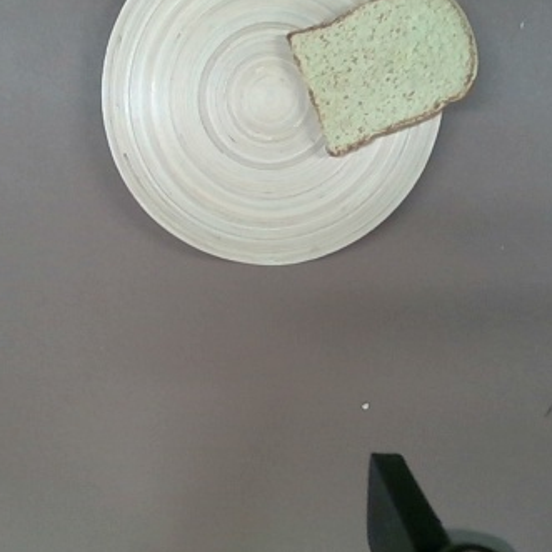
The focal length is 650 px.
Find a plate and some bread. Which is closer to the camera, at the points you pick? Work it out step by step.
Plate: at (215, 139), depth ≈ 60.7 cm
Bread: at (392, 60), depth ≈ 55.0 cm
Comparison: 55.0 < 60.7
Closer: bread
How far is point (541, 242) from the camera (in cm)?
62.5
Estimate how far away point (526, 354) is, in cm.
64.5
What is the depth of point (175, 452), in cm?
68.0
